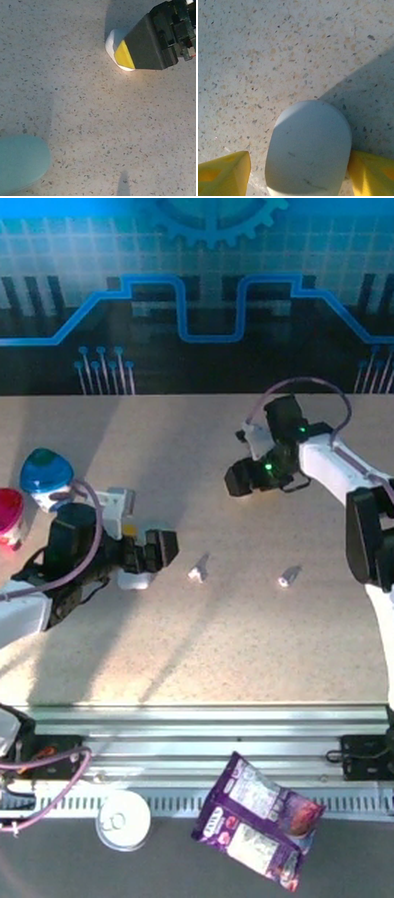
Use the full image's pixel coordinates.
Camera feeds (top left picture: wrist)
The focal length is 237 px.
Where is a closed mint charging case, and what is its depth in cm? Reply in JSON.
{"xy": [8, 164], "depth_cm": 17.6}
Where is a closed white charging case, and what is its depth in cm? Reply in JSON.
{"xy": [110, 42], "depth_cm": 31.3}
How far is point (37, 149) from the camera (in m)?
0.19
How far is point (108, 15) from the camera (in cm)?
37.4
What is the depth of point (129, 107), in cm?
29.7
